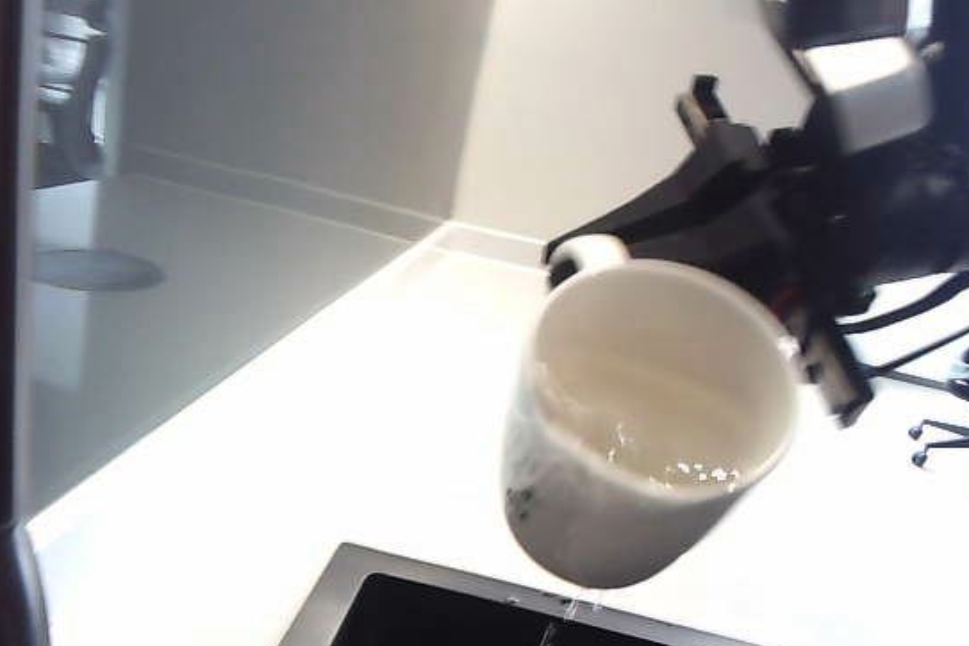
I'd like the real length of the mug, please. 4.6 in
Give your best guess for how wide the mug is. 3.3 in
